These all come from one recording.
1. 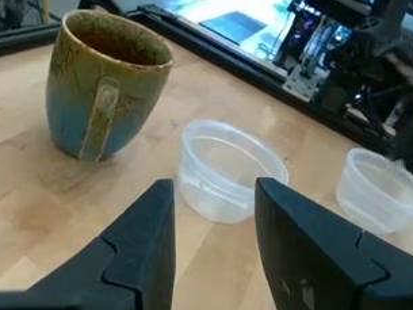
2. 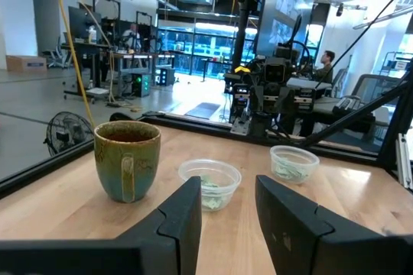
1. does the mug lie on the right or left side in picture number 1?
Left.
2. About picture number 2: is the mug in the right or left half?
Left.
